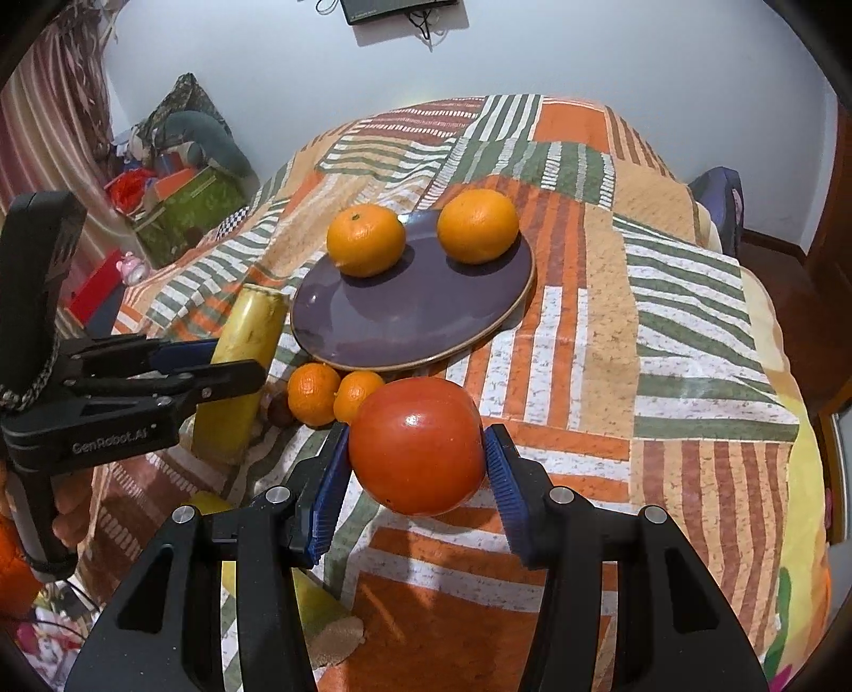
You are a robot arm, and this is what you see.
Jaw opening for the red tomato? [centimetres] Roughly is fine.

4

Hey, which is nearer the camera, the patterned cloth or the red tomato?

red tomato

